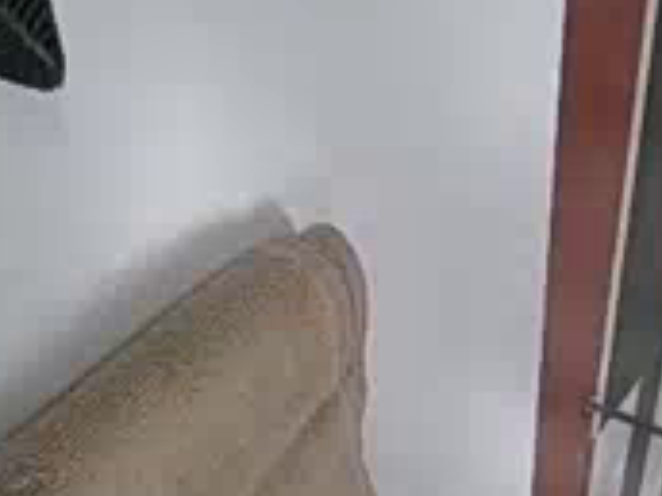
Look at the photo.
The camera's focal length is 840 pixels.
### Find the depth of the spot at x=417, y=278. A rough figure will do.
roughly 422 millimetres

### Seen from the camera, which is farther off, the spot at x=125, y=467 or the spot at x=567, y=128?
the spot at x=567, y=128

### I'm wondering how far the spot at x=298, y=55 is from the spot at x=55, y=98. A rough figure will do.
roughly 100 millimetres

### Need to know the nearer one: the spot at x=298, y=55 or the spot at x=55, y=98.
the spot at x=55, y=98

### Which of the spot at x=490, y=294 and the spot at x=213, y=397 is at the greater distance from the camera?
the spot at x=490, y=294

